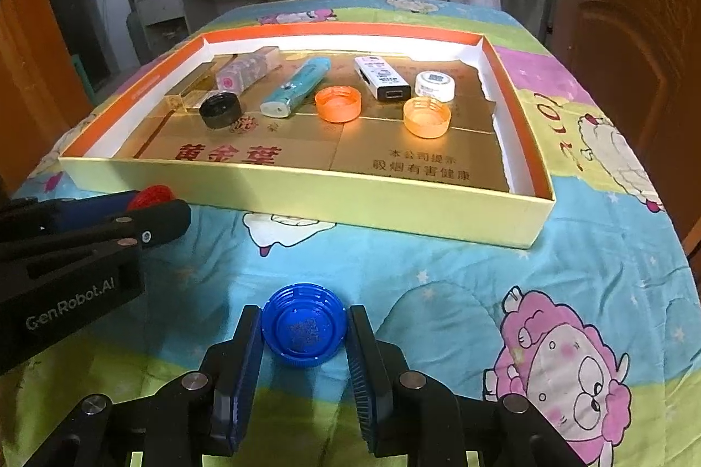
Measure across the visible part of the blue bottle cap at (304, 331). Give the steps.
True size: about 3.1 cm
Edge pixels: (304, 283), (304, 367)
Apparent size = 367 - 283 = 84 px
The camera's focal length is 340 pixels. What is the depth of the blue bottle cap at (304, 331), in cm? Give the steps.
Depth = focal length * true size / apparent size = 340 * 3.1 / 84 = 12.5 cm
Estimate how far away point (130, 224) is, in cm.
11.6
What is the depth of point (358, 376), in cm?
8.8
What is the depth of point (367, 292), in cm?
13.9
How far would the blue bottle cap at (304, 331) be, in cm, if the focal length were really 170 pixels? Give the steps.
Depth = focal length * true size / apparent size = 170 * 3.1 / 84 = 6.3 cm
